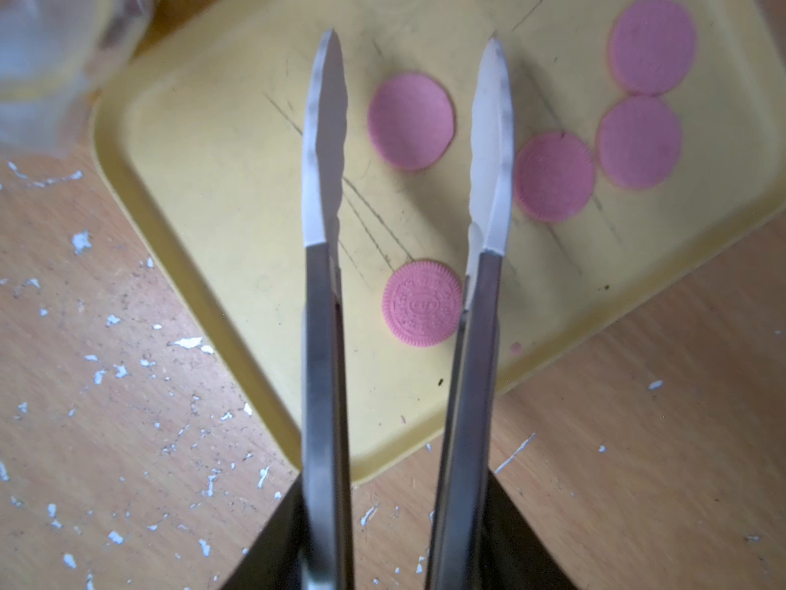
Q: Fingertips: closer than 100 mm to the yellow tray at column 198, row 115? Yes or no?
A: no
Q: Fingertips: closer than 60 mm to the pink cookie at column 411, row 117? Yes or no?
A: no
